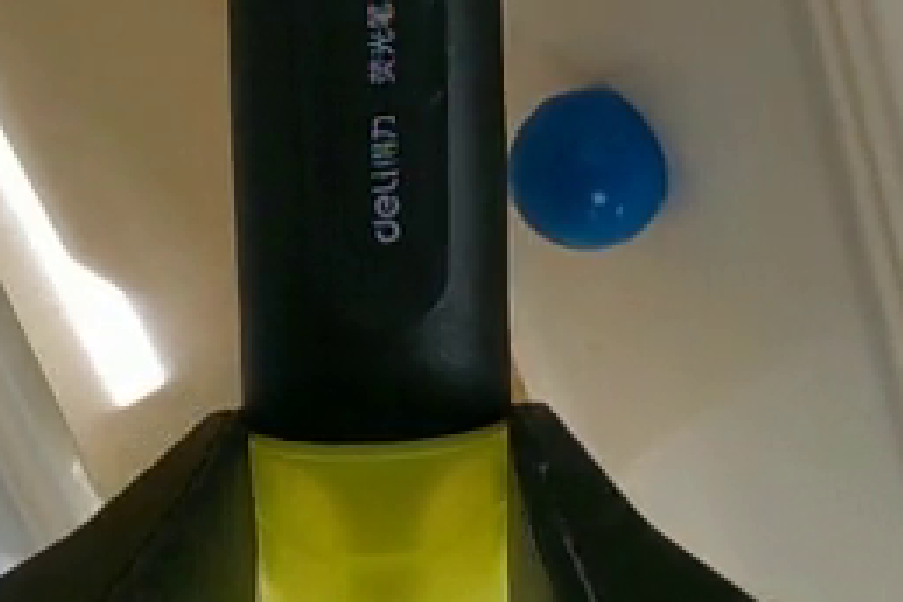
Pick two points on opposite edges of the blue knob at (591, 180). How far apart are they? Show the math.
Real span ≈ 1.9 cm
Endpoints: (554, 94), (618, 242)
Apparent span = √((618 - 554)² + (242 - 94)²) = 161 px
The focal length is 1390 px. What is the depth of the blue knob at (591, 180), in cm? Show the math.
Distance from the camera = focal length · real span / apparent span = 1390 · 1.9 / 161 = 16.4 cm
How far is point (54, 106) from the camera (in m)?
0.250
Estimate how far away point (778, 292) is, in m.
0.154
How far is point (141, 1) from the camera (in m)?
0.255
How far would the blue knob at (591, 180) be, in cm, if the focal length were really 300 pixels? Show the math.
Distance from the camera = focal length · real span / apparent span = 300 · 1.9 / 161 = 3.5 cm
